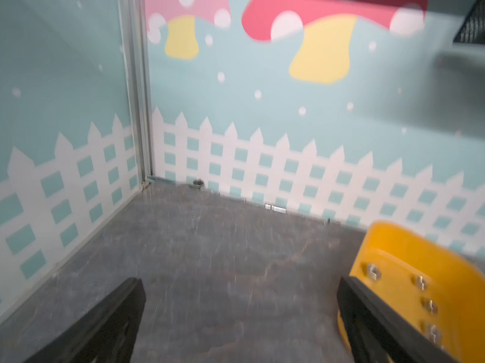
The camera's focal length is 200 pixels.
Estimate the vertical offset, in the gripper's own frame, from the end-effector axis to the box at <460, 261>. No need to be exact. Down: 18cm.
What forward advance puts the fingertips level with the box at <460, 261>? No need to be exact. Around 17cm.
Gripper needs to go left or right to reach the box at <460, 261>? Right.
